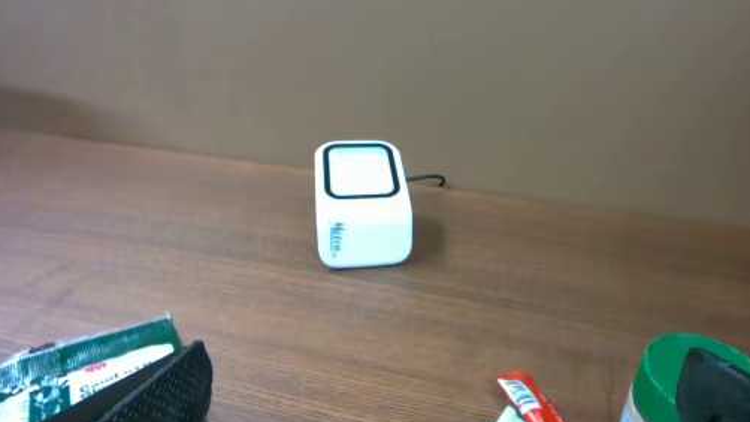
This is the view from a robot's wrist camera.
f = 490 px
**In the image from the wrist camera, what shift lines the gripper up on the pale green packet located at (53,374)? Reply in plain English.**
Roughly 24.8 cm to the left and 15.8 cm down.

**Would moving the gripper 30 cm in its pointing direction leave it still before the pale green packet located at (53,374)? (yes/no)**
No.

